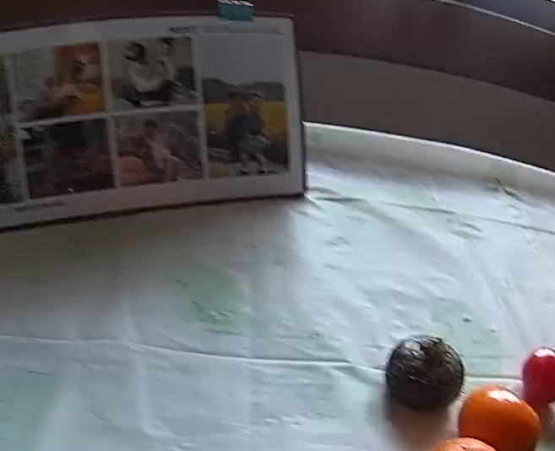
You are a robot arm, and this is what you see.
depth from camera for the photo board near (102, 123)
The photo board near (102, 123) sits about 34.3 cm away.
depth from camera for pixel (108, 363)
Pixel (108, 363) sits about 22.9 cm away.
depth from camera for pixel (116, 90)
Pixel (116, 90) sits about 34.4 cm away.
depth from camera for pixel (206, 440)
Pixel (206, 440) sits about 19.9 cm away.
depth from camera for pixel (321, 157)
Pixel (321, 157) sits about 48.1 cm away.
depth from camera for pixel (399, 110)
Pixel (399, 110) sits about 77.9 cm away.
